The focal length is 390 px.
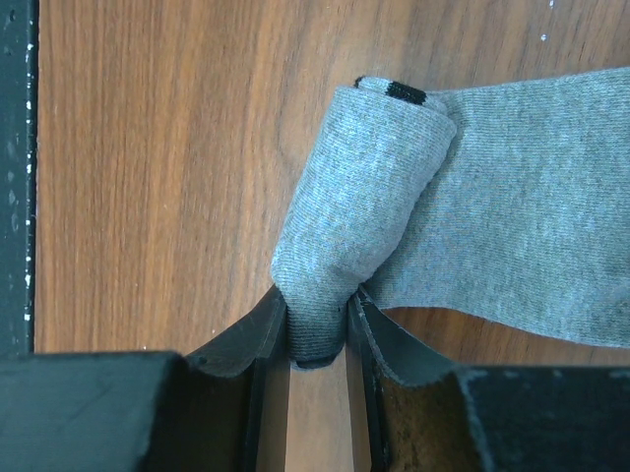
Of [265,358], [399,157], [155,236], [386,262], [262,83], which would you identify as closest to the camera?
[265,358]

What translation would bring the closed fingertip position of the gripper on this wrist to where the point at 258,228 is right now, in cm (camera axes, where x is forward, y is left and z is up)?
(2.1, 2.7, 2.4)

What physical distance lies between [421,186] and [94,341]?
20.5 cm

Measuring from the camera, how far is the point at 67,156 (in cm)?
20.7

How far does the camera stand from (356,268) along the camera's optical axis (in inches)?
4.70

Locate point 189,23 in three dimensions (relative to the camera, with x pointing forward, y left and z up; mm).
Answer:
(168, 58, 96)

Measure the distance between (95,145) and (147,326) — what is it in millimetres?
98

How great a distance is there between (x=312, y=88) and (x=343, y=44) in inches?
0.76

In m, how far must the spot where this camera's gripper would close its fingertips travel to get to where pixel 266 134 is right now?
0.068

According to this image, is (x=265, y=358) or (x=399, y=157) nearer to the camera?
(x=265, y=358)

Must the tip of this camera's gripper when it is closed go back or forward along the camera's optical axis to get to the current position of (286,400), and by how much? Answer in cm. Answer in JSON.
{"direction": "back", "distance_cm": 2.7}

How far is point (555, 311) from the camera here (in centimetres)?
12.5

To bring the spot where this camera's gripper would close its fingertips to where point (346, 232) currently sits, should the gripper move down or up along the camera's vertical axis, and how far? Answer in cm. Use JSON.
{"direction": "up", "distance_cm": 2.1}

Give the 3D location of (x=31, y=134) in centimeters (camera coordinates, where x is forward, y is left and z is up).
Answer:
(21.3, 16.3, 6.0)

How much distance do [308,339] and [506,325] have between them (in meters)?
0.073

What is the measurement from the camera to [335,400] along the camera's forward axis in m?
0.169

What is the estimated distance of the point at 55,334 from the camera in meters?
0.232

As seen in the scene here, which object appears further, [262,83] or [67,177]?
[67,177]

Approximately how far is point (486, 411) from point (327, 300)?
0.088 m

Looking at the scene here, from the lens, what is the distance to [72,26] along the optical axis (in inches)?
7.56

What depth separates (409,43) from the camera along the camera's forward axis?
137 millimetres

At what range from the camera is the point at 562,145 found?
0.119m

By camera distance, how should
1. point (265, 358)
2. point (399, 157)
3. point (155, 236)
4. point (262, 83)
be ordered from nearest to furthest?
point (265, 358) → point (399, 157) → point (262, 83) → point (155, 236)

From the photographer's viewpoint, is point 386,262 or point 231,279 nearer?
point 386,262

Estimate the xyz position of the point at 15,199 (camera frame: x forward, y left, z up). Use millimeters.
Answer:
(225, 181, 25)

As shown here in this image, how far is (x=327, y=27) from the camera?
147 millimetres

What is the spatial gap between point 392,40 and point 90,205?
6.78 inches
